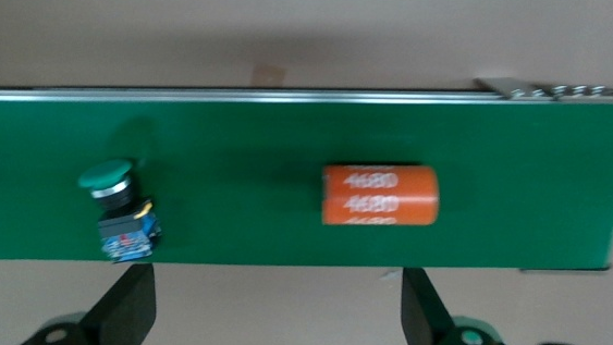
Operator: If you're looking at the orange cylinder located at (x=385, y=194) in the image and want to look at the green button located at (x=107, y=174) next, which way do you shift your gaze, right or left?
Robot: Left
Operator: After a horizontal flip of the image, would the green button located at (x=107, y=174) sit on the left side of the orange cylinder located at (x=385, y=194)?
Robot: No
